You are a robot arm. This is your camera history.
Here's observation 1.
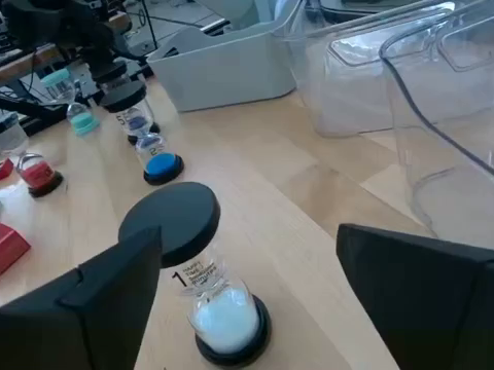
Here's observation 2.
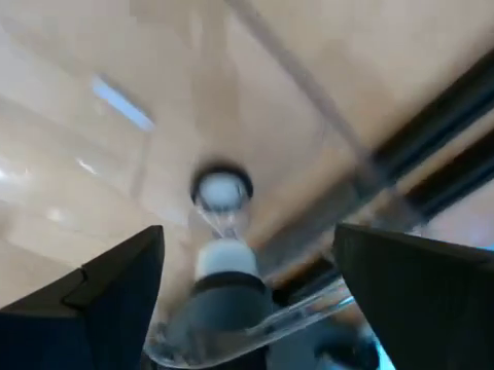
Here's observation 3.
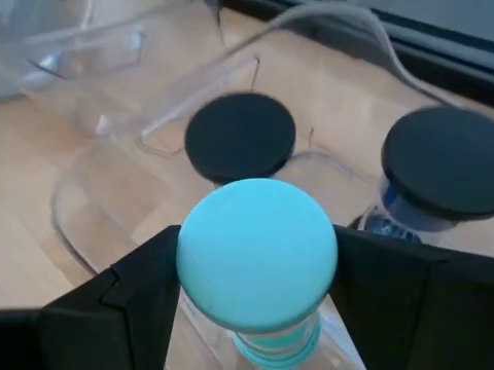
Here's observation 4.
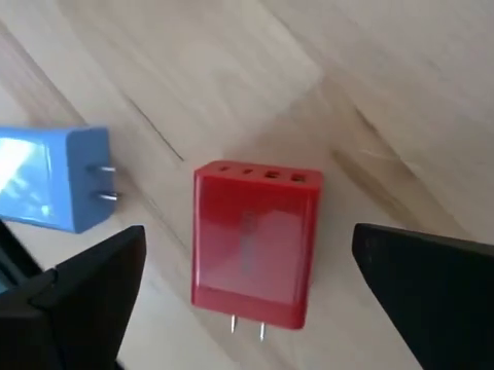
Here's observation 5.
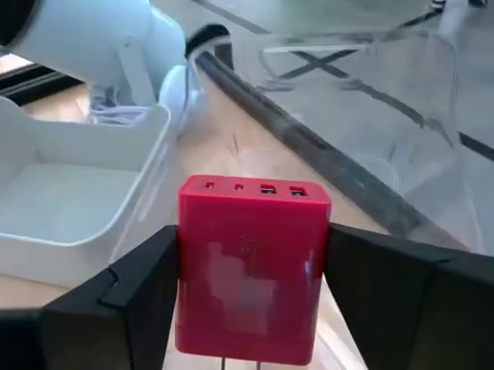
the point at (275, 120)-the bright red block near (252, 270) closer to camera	The bright red block near (252, 270).
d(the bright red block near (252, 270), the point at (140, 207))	0.143 meters.
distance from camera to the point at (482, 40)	2.198 meters.
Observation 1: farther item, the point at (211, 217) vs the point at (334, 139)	The point at (334, 139).
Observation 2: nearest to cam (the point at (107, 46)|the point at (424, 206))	The point at (107, 46).
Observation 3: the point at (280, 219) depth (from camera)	0.093 meters.
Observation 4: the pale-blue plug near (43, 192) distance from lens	0.139 meters.
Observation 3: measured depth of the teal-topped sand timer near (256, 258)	0.087 meters.
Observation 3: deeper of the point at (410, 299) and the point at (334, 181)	The point at (334, 181).
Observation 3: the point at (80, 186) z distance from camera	0.257 meters.
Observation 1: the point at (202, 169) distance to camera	0.350 meters.
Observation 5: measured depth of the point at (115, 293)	0.061 meters.
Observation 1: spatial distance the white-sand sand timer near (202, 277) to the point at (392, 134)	0.231 meters.
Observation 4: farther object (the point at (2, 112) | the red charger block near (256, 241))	The point at (2, 112).
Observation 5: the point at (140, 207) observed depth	0.223 meters.
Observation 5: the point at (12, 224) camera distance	0.292 meters.
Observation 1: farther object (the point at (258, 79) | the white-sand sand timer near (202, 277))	The point at (258, 79).
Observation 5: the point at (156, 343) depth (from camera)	0.076 meters.
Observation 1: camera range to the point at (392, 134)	0.303 meters.
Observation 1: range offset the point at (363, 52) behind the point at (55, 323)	0.228 meters.
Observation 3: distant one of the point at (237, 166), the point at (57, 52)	The point at (57, 52).
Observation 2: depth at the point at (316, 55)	0.201 meters.
